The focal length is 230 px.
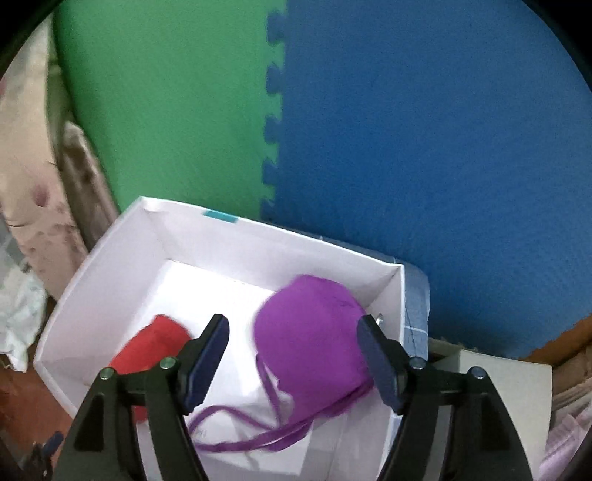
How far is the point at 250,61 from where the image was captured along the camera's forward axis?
0.204 meters

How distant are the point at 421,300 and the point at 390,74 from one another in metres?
0.307

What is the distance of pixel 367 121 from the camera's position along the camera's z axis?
0.738ft

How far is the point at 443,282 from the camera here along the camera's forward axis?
0.360 meters

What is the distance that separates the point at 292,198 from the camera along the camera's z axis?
14.05 inches

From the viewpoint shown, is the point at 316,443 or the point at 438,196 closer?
the point at 316,443

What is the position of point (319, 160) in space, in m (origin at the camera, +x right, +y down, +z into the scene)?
(0.037, -0.131, 0.292)

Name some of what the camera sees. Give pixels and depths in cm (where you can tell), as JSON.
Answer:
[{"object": "purple bra", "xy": [311, 352]}, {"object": "red garment", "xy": [148, 352]}, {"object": "white box", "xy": [229, 237], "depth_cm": 22.6}]

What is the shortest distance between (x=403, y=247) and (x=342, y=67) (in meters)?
0.284

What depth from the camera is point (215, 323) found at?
0.319ft

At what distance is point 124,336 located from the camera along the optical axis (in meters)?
0.205

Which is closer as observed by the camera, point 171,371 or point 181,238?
point 171,371

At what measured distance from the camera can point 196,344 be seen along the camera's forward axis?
3.27 inches

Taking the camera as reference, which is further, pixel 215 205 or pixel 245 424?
pixel 215 205

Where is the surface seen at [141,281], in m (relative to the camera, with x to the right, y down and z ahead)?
(-0.184, 0.033, 0.232)

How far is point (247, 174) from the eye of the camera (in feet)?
1.154

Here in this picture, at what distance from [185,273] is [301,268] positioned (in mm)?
161

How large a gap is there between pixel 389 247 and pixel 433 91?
25.5cm
